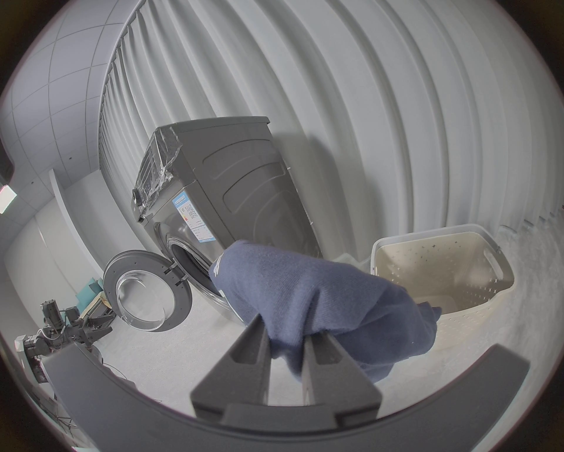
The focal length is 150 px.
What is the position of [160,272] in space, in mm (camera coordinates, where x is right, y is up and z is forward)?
(-535, -208, 545)

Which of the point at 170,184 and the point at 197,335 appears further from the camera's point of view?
the point at 197,335

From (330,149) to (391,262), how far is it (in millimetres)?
477

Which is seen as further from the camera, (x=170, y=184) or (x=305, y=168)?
(x=305, y=168)

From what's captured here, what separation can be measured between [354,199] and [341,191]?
0.076m

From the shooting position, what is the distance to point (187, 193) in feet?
0.784

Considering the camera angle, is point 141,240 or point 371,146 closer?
point 371,146

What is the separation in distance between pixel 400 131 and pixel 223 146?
2.053 ft

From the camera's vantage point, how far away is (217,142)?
29.8 centimetres

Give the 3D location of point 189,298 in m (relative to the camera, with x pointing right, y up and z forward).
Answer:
(-0.451, -0.354, 0.628)

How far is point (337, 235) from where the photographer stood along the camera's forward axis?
86.1cm

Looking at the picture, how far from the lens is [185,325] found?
2.965 ft

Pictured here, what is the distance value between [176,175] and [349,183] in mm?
618

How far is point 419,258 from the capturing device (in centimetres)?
39.6

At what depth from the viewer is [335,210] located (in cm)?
76.6

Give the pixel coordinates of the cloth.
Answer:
[317,294]

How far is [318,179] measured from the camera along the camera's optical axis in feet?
2.360

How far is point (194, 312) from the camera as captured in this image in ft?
3.305
